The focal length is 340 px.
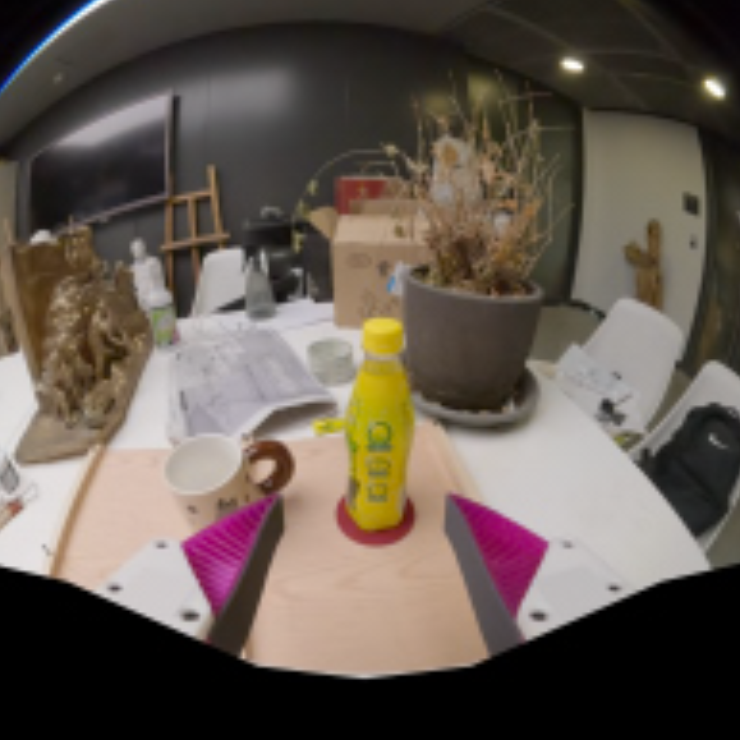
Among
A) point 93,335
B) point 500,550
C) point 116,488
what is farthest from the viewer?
point 93,335

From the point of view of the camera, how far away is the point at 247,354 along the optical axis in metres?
0.675

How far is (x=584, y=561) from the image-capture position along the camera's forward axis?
0.261 feet

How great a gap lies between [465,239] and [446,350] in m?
0.161

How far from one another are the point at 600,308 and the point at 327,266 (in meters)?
3.252

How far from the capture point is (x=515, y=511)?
35.8 centimetres

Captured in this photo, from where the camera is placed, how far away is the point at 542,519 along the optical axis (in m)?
0.342

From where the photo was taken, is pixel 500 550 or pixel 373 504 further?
pixel 373 504

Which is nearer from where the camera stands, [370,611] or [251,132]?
[370,611]

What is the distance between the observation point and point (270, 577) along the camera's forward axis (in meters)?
0.283

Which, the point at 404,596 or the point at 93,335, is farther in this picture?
the point at 93,335

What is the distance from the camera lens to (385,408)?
10.32 inches

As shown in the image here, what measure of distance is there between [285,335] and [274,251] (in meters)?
1.370

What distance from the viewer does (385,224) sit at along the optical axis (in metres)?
0.753

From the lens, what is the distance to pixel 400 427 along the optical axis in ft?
0.893

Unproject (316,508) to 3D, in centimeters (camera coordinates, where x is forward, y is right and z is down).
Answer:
(36.8, -6.3, 16.2)

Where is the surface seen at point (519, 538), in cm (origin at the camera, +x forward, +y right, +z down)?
(10.8, 5.8, 6.5)

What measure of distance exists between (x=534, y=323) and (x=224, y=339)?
0.657 metres

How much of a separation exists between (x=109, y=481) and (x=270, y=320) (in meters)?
0.614

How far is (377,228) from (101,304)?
0.638m

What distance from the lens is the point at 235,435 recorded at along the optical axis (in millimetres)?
458

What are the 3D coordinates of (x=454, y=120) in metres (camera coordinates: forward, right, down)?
(2.117, 0.702, -2.052)

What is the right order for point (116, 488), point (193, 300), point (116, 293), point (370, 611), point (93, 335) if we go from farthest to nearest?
1. point (193, 300)
2. point (116, 293)
3. point (93, 335)
4. point (116, 488)
5. point (370, 611)
